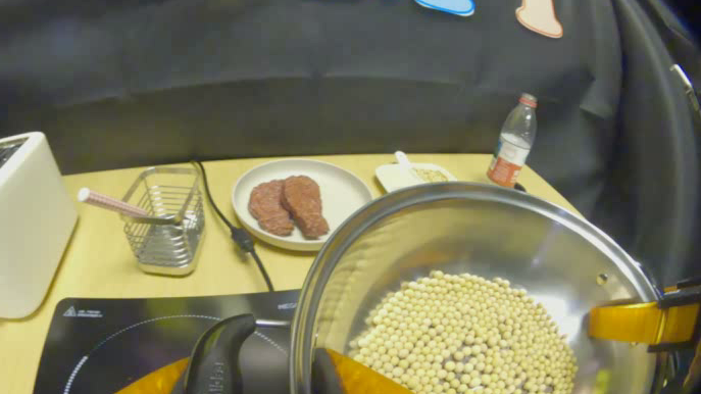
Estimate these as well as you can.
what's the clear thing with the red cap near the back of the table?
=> it's a plastic bottle.
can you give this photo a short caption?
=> a robot gripper holds a shiny metal pot of soybeans over a kitchen-style table.
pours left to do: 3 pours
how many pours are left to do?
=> there are 3 pours left to do.
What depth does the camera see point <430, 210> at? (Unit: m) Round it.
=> 0.23
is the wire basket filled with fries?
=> no, there aren't any fries in the wire basket.
